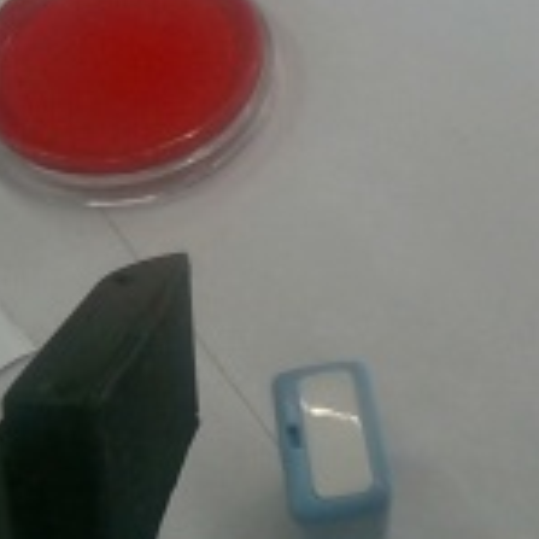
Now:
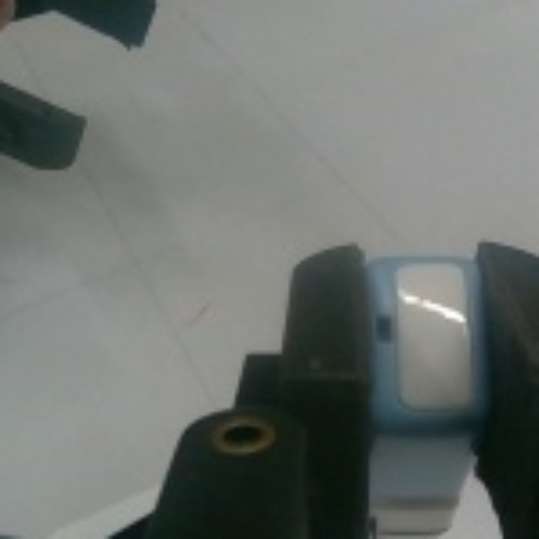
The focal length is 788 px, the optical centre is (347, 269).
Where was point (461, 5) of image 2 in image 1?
out of view
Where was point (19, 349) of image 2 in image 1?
out of view
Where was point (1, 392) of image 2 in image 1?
out of view
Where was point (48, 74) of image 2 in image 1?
out of view
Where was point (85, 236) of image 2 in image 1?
out of view
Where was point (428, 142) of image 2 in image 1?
out of view
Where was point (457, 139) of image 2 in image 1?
out of view
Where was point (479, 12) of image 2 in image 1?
out of view
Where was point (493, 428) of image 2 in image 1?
on the gripper
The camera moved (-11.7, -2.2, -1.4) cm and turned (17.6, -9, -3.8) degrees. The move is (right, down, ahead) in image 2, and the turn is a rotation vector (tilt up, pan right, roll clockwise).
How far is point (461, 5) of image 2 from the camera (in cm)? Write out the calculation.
In image 1: out of view, so can't triangulate
Depth by eye ≈ 43.9 cm
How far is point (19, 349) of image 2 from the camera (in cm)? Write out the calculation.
In image 1: out of view, so can't triangulate
Depth by eye ≈ 28.0 cm
